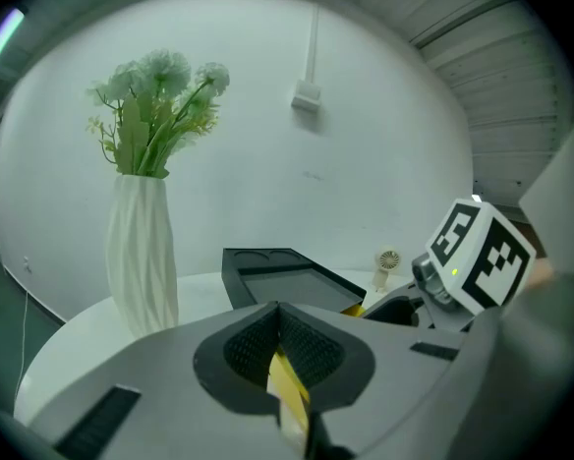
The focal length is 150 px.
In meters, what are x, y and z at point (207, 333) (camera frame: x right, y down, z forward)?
(-0.040, 0.054, 0.062)

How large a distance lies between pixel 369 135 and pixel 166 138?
2.188ft

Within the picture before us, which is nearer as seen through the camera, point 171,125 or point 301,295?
point 171,125

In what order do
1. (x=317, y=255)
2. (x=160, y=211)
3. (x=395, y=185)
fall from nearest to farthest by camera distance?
(x=160, y=211), (x=317, y=255), (x=395, y=185)

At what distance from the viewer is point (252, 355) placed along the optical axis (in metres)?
0.071

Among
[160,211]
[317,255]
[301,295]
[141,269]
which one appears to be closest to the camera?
[141,269]

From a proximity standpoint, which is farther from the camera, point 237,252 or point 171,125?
point 237,252

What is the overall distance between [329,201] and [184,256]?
20.23 inches

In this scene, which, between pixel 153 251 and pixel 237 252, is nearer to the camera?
pixel 153 251

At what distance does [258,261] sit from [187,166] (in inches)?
13.78

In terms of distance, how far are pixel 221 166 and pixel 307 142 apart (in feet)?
0.932

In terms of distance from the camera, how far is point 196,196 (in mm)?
386

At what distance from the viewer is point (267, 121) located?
0.400 m

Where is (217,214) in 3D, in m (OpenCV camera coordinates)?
(-0.206, -0.046, 0.413)

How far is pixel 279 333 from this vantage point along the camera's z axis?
0.324 ft

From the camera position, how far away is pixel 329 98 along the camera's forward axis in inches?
17.06

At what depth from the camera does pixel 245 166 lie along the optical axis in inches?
16.14

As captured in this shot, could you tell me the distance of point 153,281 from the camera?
10.9cm

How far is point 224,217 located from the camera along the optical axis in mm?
420

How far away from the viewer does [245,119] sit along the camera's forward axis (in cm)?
38.1

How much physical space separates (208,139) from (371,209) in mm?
631

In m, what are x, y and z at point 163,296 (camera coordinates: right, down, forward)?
(-0.130, 0.072, 0.120)

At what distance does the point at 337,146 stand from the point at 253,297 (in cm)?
53.2
